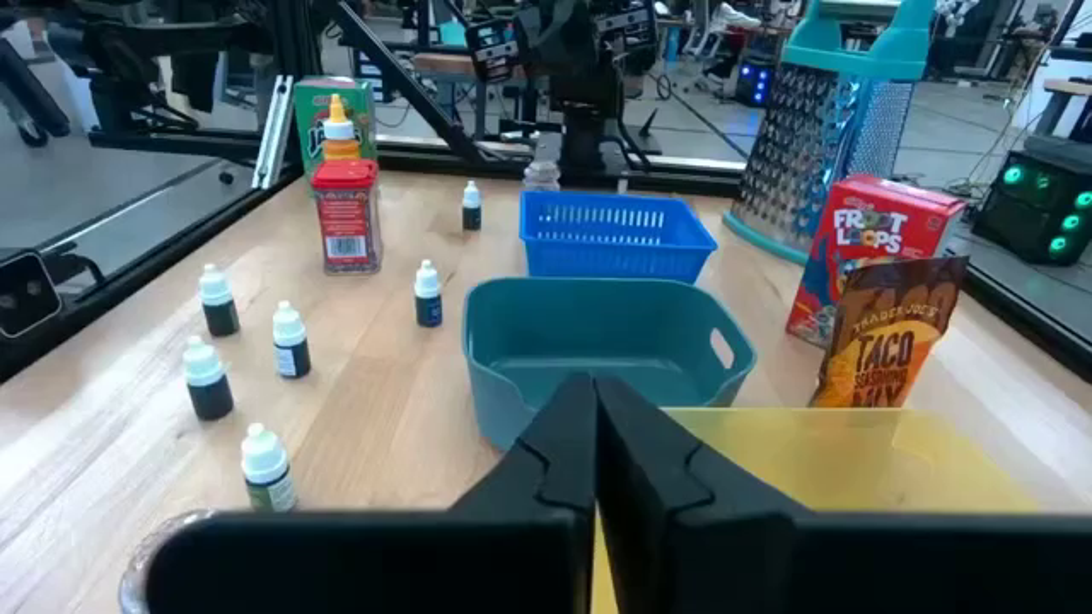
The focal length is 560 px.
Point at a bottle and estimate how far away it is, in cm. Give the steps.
Pixel: (290, 333)
Opposite edges: (285, 300), (295, 378)
Apparent size = √((295 - 285)² + (378 - 300)²) = 79 px
True size ≈ 4.8 cm
Depth = focal length × true size / apparent size = 560 × 4.8 / 79 = 34.0 cm
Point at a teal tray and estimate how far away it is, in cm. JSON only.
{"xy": [551, 326], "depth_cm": 36.1}
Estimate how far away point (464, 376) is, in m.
0.357
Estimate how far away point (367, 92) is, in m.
0.576
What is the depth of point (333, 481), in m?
0.274
